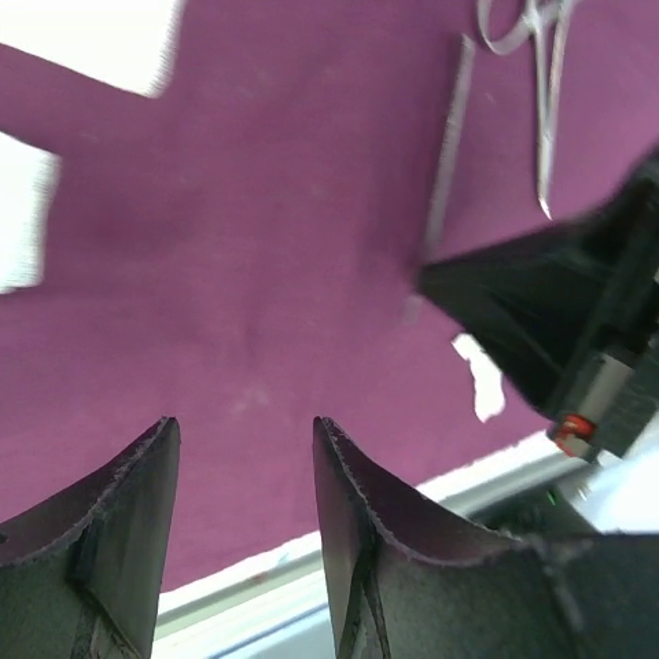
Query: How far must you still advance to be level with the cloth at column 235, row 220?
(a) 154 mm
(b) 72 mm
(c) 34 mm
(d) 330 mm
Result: b
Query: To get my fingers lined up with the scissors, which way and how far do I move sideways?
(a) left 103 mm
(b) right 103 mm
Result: b
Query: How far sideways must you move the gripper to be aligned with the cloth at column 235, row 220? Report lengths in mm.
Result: Left 6 mm
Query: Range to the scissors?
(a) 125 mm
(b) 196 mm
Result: b
